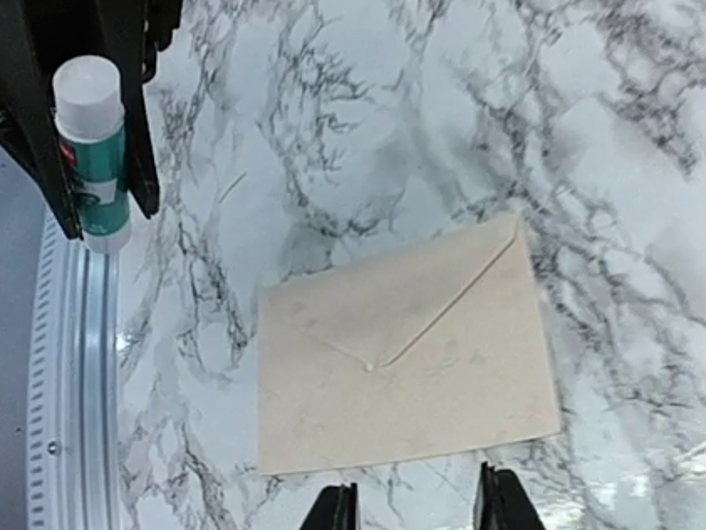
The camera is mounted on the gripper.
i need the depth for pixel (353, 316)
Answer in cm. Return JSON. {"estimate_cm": 30.9}
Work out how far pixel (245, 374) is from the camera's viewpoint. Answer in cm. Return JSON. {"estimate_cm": 33.2}
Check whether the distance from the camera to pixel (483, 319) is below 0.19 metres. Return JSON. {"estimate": false}
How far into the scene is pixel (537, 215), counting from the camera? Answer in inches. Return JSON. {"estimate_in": 10.9}
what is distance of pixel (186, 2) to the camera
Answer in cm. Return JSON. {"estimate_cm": 56.9}
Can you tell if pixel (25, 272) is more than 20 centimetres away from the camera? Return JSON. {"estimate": true}
